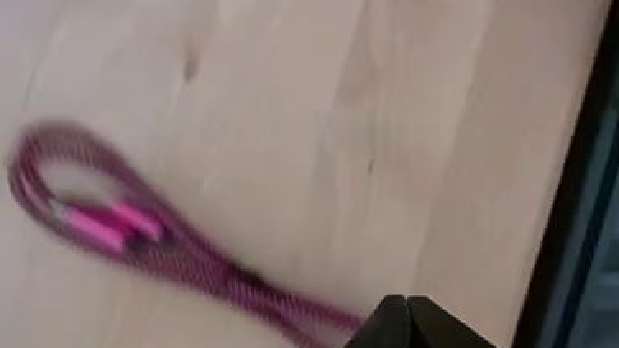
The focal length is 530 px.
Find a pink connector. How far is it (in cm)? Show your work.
Location: (128, 212)
Opposite edges: (116, 204), (161, 234)
Span in the image = √((161 − 116)² + (234 − 204)²) = 54 px
Actual span ≈ 1.7 cm
Distance = focal length × actual span ÷ span in the image = 530 × 1.7 ÷ 54 = 16.7 cm
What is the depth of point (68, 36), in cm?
16.6
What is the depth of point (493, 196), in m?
0.202
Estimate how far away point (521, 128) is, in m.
0.204
